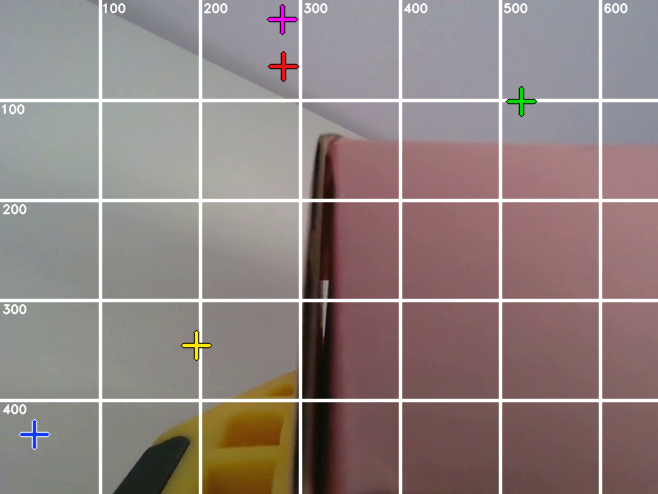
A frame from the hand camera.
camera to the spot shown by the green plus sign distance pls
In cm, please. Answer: 57.3 cm
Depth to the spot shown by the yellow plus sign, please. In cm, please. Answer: 25.8 cm
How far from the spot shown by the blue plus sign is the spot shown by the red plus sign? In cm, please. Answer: 48.7 cm
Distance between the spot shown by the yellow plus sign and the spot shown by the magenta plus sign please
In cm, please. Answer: 41.7 cm
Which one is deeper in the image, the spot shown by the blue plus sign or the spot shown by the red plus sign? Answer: the spot shown by the red plus sign
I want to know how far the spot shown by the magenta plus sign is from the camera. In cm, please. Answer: 49.3 cm
